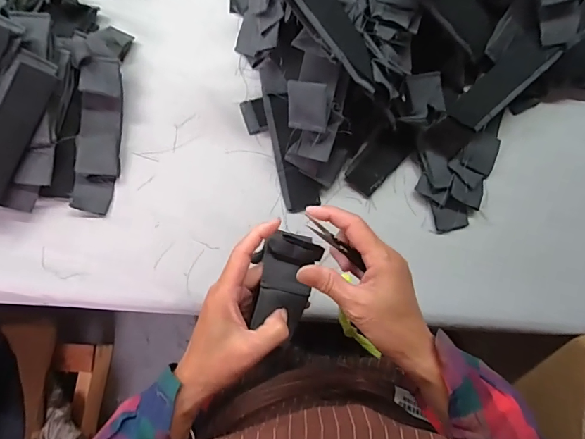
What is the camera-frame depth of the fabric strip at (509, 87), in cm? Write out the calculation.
Opposite edges: (465, 127), (555, 46)
True size parallel to the image plane ≈ 14.9 cm
Size in the image = sqrt((555 - 465)^2 + (127 - 46)^2) = 121 px
Focal length ≈ 410 px
Depth = focal length * true size / size in the image = 410 * 14.9 / 121 = 50.5 cm
